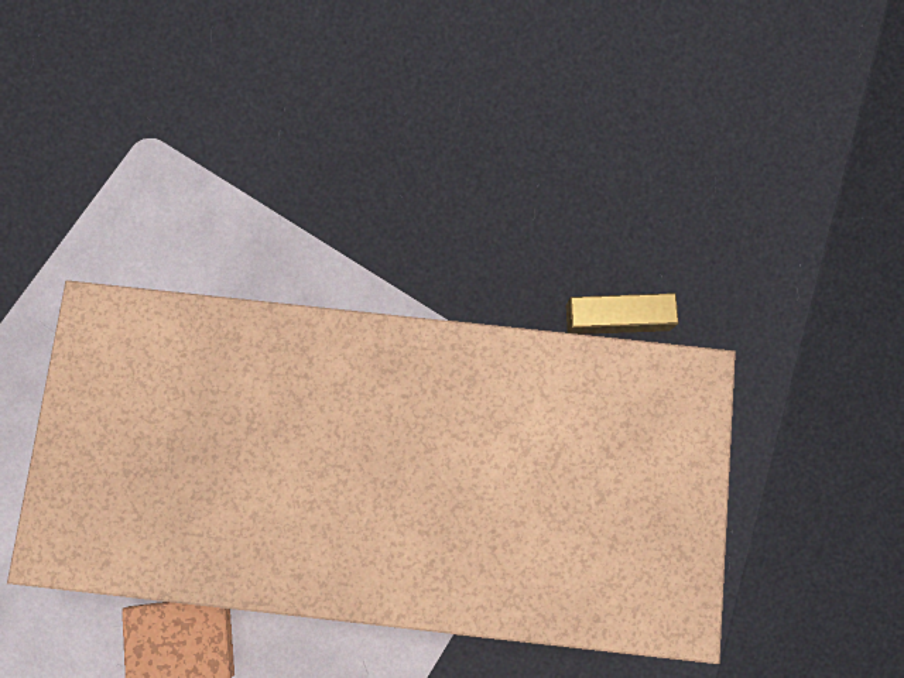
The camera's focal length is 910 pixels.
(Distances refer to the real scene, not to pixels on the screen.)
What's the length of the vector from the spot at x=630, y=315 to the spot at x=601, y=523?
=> 19 centimetres
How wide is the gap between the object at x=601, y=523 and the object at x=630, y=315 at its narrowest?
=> 4 centimetres
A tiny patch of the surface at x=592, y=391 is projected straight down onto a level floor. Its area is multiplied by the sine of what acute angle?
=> 90 degrees
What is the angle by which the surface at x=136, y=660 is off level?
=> 0 degrees
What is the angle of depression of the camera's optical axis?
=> 79 degrees
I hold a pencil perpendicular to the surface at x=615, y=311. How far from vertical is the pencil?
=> 0 degrees
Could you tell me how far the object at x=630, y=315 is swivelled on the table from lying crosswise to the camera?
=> 2 degrees
